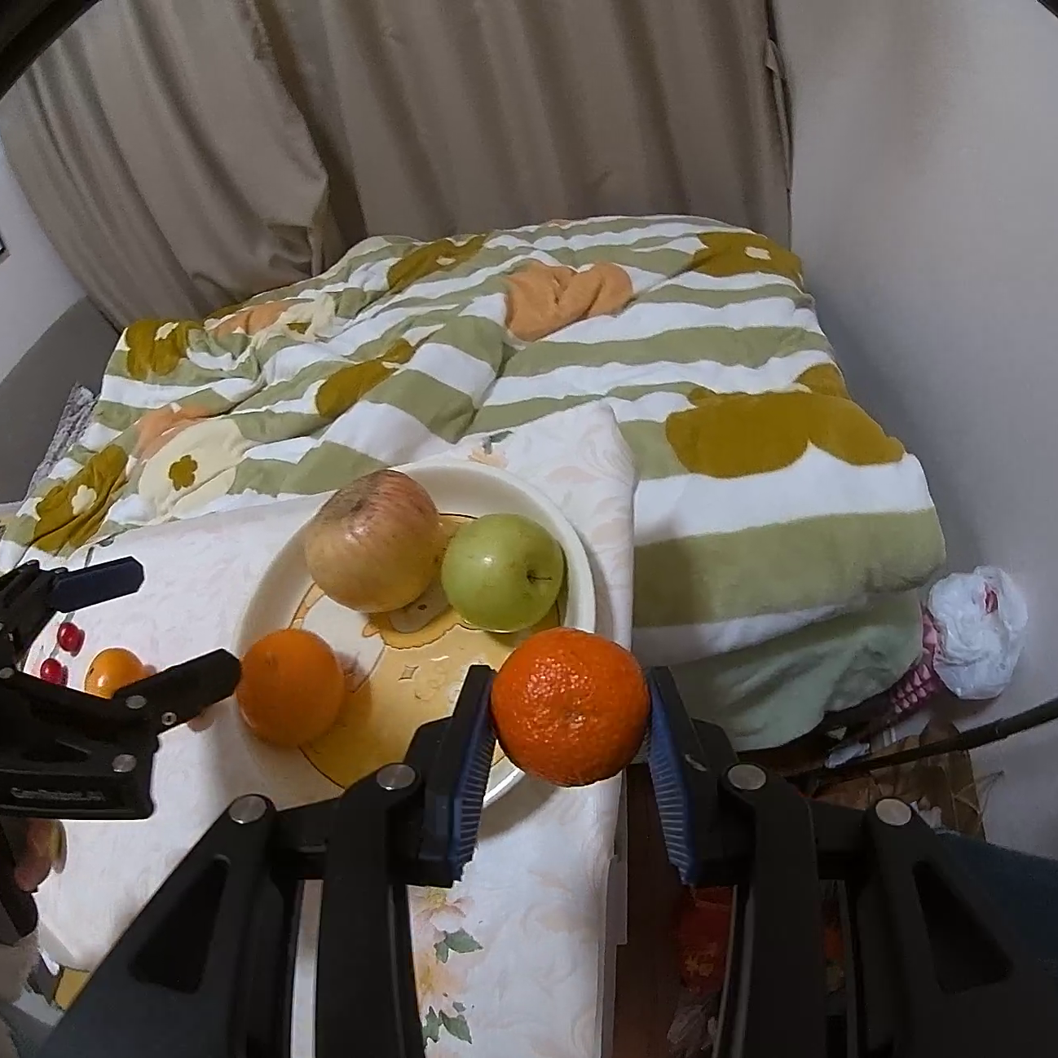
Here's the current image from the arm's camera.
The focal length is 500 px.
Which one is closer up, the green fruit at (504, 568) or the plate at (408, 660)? green fruit
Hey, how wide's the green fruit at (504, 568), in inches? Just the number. 2.2
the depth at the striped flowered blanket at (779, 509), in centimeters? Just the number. 38.3
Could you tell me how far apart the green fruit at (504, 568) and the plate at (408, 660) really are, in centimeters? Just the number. 8.0
